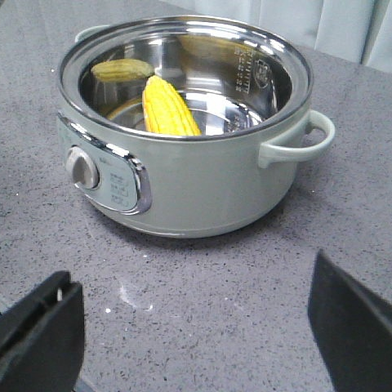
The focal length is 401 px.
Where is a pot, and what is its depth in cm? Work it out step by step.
Position in the image: (196, 188)
Edges: (62, 144), (309, 109)
Apparent size = √((309 − 62)² + (144 − 109)²) = 249 px
Actual size ≈ 21.9 cm
Distance from the camera = focal length × actual size / apparent size = 401 × 21.9 / 249 = 35.3 cm
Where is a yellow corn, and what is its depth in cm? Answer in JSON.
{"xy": [168, 107], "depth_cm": 41.0}
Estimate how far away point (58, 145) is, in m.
0.51
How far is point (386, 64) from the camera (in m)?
0.67
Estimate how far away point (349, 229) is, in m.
0.42
